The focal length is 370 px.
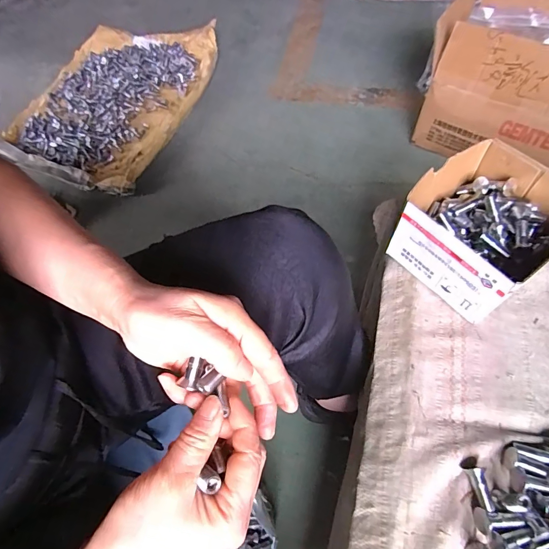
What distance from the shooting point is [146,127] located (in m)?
1.133

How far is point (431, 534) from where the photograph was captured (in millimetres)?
288

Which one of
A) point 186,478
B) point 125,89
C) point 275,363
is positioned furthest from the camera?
point 125,89

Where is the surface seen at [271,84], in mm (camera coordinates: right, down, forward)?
(-12, -615, 1297)

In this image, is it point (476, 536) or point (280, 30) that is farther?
point (280, 30)

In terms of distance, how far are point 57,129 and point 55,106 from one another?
150 mm

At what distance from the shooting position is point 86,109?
1195mm

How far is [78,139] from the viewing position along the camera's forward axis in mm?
1100

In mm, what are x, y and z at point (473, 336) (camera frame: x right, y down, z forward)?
(209, 68, 393)

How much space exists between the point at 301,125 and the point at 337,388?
89.8 cm

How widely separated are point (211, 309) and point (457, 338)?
288 millimetres

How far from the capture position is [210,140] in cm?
111.5

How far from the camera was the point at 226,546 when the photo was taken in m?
0.188

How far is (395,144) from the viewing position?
107.7 centimetres

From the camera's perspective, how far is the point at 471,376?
1.208 feet

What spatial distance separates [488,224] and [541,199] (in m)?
0.061

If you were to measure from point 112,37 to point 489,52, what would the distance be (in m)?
1.243

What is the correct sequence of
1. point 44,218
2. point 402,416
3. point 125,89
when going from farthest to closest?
point 125,89
point 402,416
point 44,218

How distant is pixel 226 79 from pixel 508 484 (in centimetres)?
134.5

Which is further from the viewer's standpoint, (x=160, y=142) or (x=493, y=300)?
(x=160, y=142)

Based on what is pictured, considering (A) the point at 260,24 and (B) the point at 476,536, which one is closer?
(B) the point at 476,536

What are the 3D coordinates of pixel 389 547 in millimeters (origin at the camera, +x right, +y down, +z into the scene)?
(94, 224, 281)

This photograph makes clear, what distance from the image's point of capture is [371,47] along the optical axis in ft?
4.597
